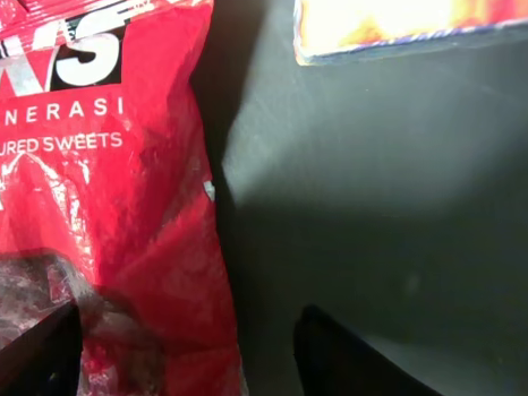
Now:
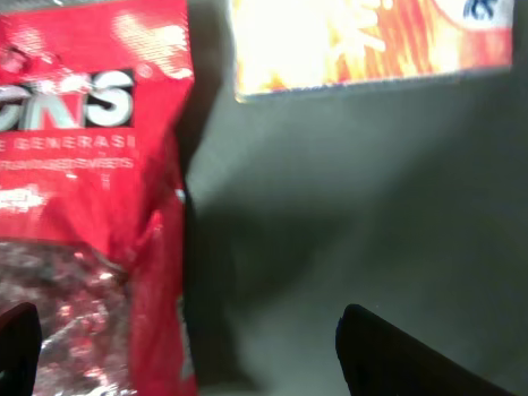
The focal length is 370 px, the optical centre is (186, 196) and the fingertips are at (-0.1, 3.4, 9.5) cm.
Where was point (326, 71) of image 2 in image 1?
[463, 5]
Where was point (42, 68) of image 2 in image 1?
[3, 19]
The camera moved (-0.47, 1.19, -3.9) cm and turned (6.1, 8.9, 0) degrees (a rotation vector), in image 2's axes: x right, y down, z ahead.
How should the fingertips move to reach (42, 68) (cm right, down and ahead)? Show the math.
In image 1: (3, 19)
Lens distortion: small
Corrected for the turn = (3, 19) rotated by (-6.1, -8.9, 0) degrees = (-64, 51)
Disparity in x = -64 − 42 = -106 px
Pixels from centre = -64 − 186 = -250 px
Depth = (focal length × move right − pixels from centre × move ahead) / disparity = (370 × (-0.47) − (-250) × (-3.9)) / (-106) = (-173.9 − 975) / (-106) = -1148.9 / (-106) = 10.8 cm
Right of the camera = (x − centre x) × depth / focal length = (42 − 186) × 10.8 / 370 = -4.2 cm
Down from the camera = (y − centre y) × depth / focal length = (68 − 196) × 10.8 / 370 = -3.7 cm
Offset = (right, down, depth) − fingertips = (-4.2, -3.7, 10.8) − (-0.1, 3.4, 9.5) = (-4.1, -7.1, 1.3) cm
If I closed now, would that point be between the fingertips? no
